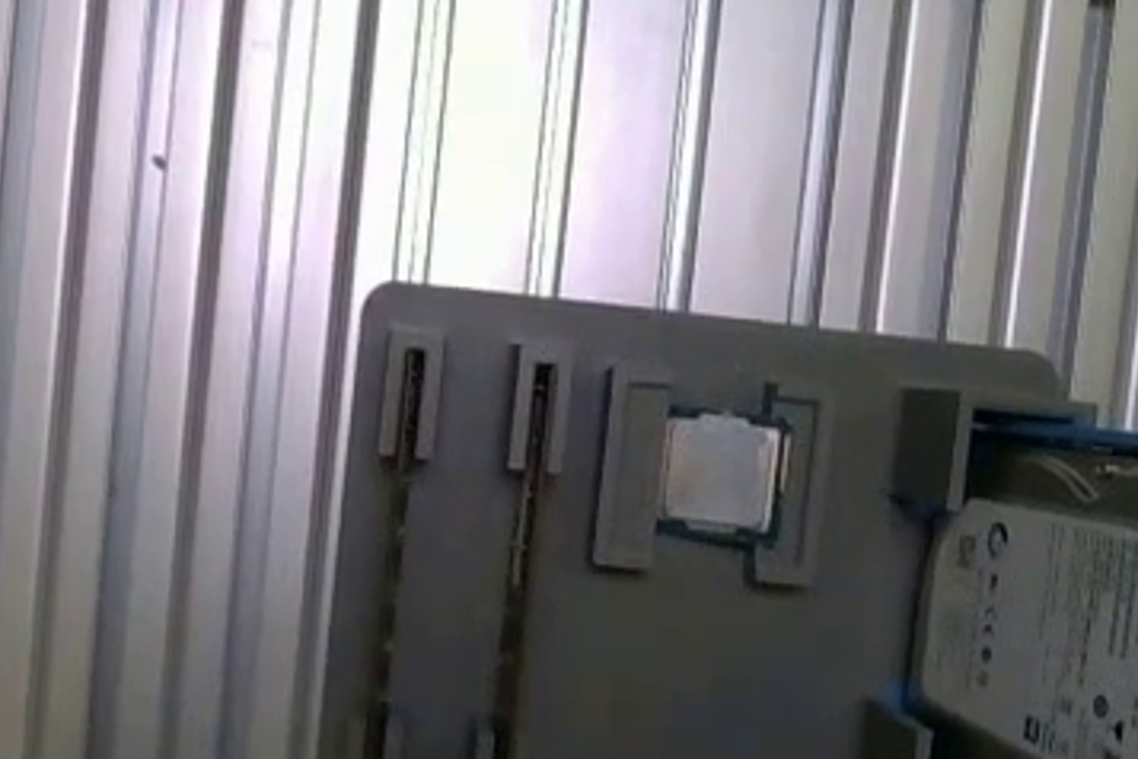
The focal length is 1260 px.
If the image were rotated 180 degrees, which side of the small square silver processor chip at (722, 473) would the ram at (517, 582) be on, left or right?
Right

Someone behind the camera is looking at the small square silver processor chip at (722, 473). Which way should they turn their head to see the ram at (517, 582), right or left?
Left

